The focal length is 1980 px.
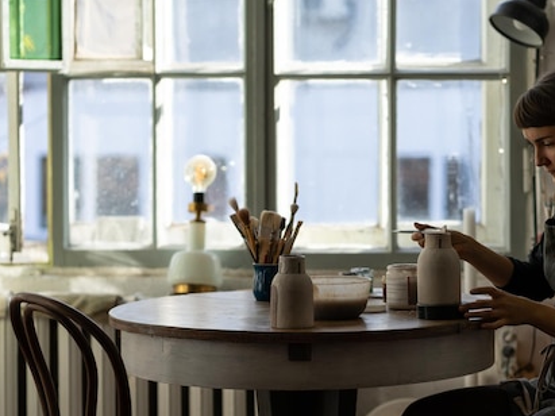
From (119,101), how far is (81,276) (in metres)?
0.62

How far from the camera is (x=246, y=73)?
22.3 feet

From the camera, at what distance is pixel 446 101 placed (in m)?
6.83

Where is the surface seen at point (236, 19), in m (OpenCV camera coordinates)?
(-0.14, -0.65, 6.84)

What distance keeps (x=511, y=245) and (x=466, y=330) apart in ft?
8.76

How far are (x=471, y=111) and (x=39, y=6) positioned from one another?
4.99 feet

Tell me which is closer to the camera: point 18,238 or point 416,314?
point 416,314

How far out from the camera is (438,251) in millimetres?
4118

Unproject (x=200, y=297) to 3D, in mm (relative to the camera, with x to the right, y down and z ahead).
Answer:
(-195, 227, 5004)

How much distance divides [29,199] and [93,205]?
0.23 m

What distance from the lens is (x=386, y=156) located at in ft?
22.3

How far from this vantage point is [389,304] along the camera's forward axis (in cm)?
450

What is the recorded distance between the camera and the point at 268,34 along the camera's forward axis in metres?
6.78

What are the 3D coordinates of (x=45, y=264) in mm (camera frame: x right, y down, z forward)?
(-811, 196, 6916)

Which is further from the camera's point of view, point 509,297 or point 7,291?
point 7,291

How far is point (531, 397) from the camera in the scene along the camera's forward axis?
14.5 ft

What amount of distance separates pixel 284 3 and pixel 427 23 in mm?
499

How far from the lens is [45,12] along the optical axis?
6.64 m

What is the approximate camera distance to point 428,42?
6.81 m

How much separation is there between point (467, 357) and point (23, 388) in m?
2.87
